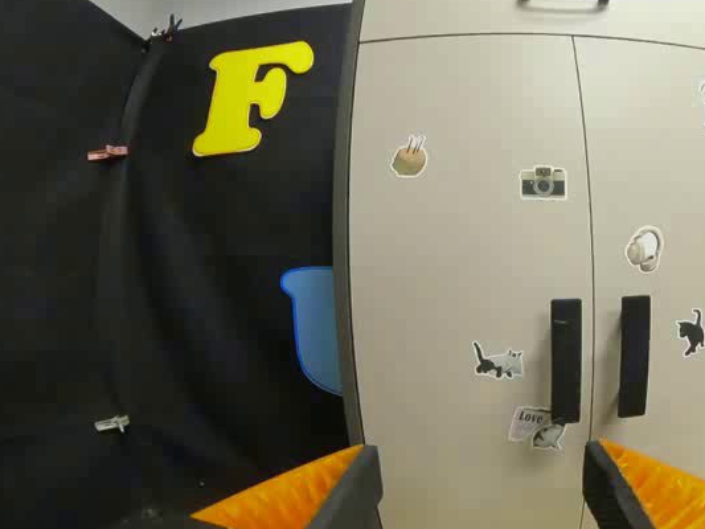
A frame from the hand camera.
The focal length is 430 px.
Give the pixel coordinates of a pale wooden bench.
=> No pale wooden bench in this image
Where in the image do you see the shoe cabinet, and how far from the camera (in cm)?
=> (560, 271), 38.8 cm
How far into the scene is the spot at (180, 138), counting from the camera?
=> 91.9 cm
